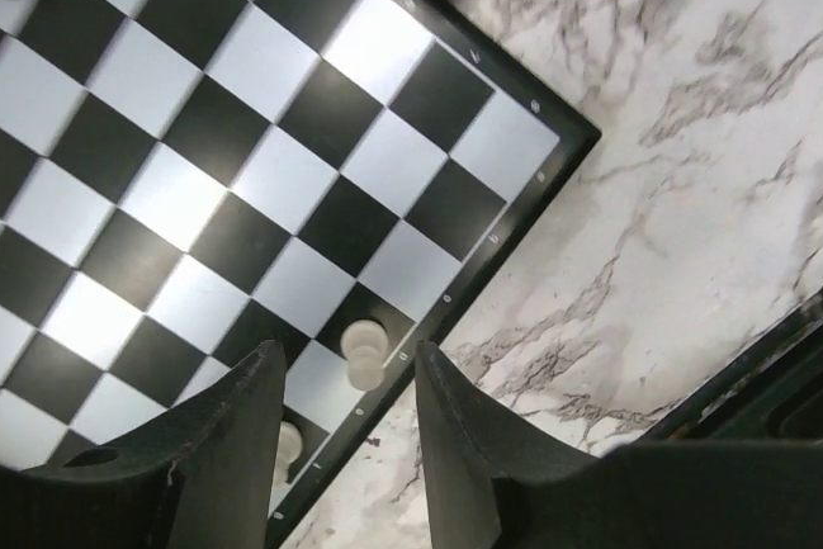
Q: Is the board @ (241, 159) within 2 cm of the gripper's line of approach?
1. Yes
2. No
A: 2
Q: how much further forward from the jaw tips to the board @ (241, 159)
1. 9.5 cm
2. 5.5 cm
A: 1
